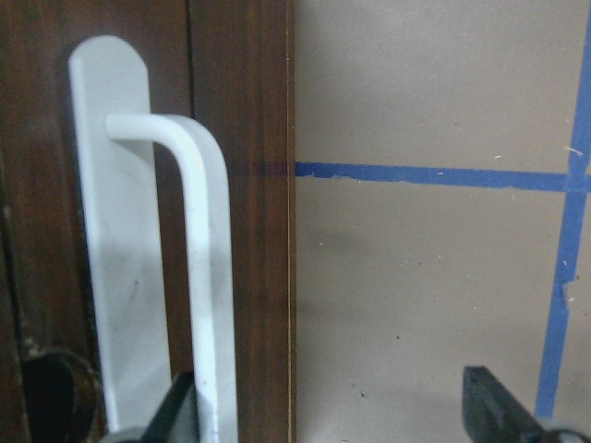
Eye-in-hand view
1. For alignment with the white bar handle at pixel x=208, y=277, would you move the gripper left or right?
Left, judging by the image.
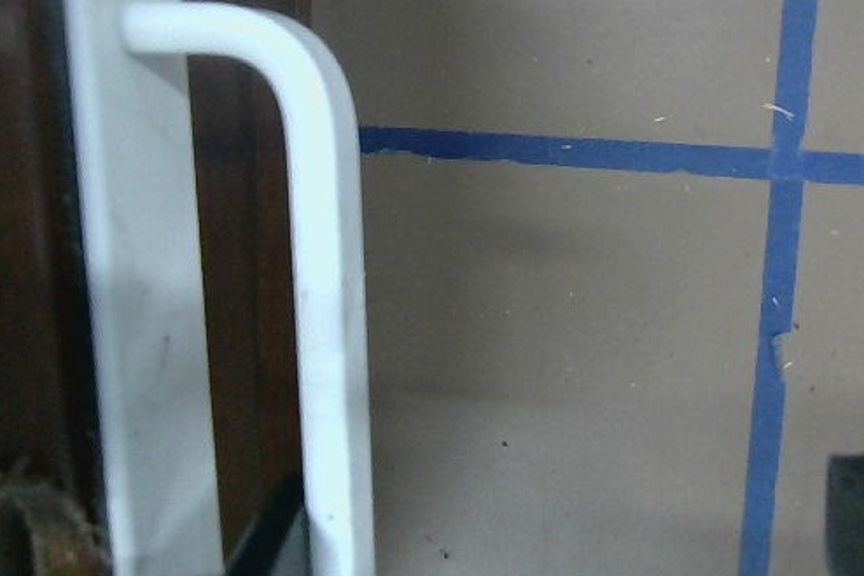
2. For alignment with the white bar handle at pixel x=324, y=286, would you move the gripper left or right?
Left, judging by the image.
